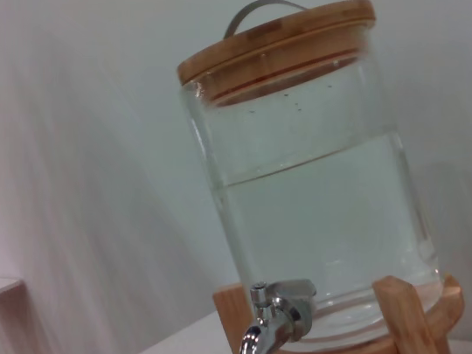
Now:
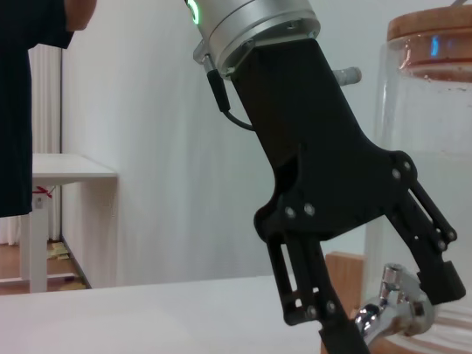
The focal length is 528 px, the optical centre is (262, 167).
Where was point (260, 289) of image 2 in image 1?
[192, 339]
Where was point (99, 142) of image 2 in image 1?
out of view
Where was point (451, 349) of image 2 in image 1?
[337, 335]
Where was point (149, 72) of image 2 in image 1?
[14, 169]
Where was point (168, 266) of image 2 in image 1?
[106, 350]
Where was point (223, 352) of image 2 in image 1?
out of view
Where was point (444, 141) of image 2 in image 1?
[258, 158]
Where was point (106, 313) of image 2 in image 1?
out of view
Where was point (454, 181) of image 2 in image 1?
[280, 189]
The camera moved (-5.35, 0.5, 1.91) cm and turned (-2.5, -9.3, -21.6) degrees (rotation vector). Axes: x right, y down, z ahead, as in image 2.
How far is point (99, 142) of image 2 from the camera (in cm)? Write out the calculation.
In image 1: out of view, so can't triangulate
Depth ≈ 193.4 cm
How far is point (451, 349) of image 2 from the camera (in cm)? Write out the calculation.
In image 1: (337, 335)
Lens distortion: small
With the camera's turn undone = (337, 335) rotated by (2.5, 9.3, 21.6) degrees = (359, 347)
Disparity in x = 359 - 451 = -92 px
Pixels from centre = 359 - 262 = 97 px
Depth = (focal length × move right - pixels from centre × move ahead) / disparity = (528 × (-5.35) - 97 × 1.91) / (-92) = (-2824.8 - 185.27) / (-92) = -3010.07 / (-92) = 32.7 cm
